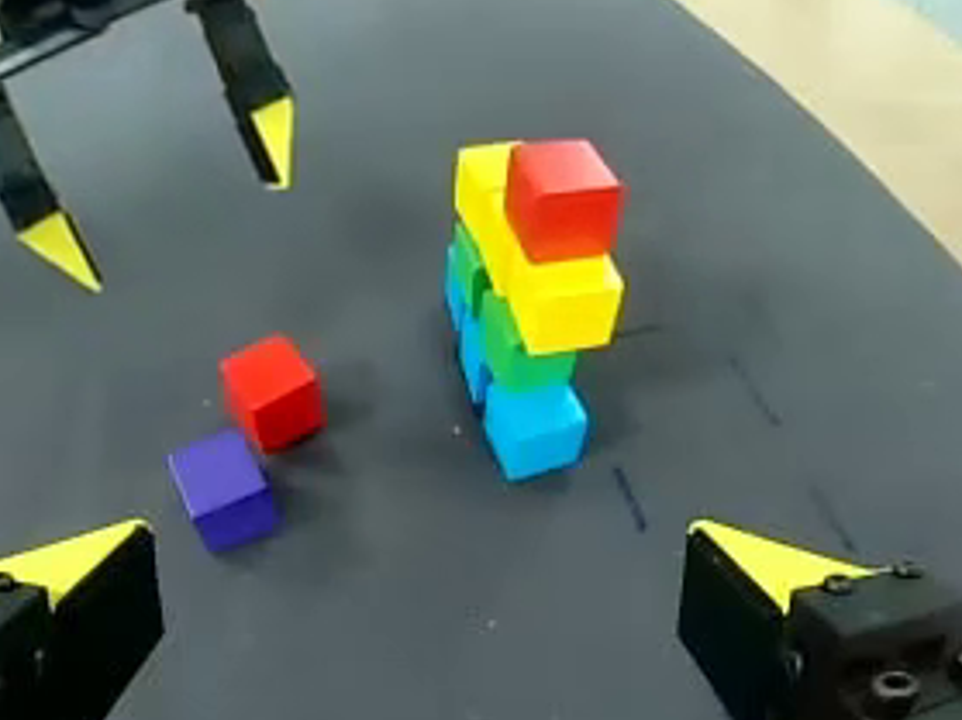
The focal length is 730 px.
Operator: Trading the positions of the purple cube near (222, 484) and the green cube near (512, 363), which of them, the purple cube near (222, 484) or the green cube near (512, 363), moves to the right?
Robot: the purple cube
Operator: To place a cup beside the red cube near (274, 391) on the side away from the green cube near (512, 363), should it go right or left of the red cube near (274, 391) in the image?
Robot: left
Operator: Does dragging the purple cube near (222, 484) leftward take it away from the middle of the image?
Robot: yes
